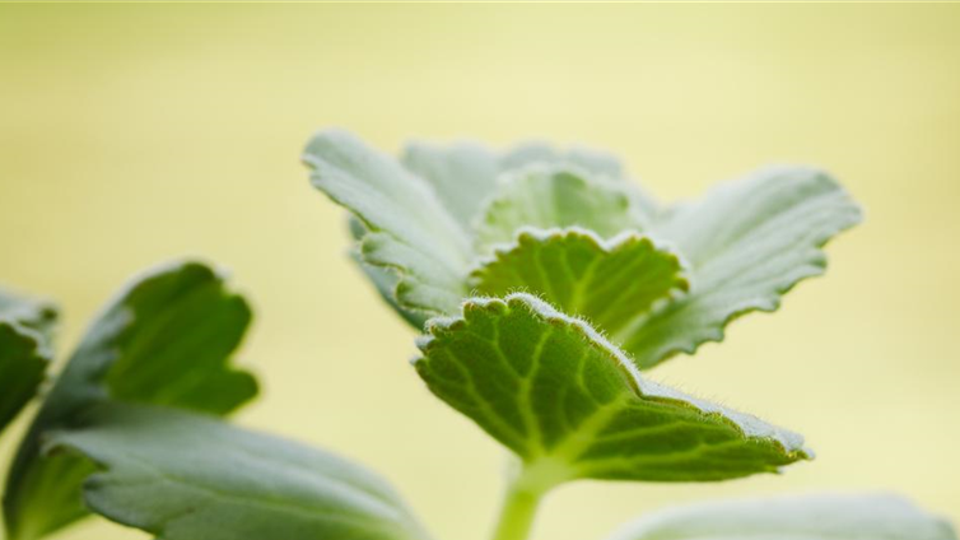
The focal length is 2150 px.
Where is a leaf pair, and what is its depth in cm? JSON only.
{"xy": [579, 238], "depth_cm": 17.8}
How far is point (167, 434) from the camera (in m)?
0.186
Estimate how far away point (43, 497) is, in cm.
20.0
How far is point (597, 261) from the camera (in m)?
0.182
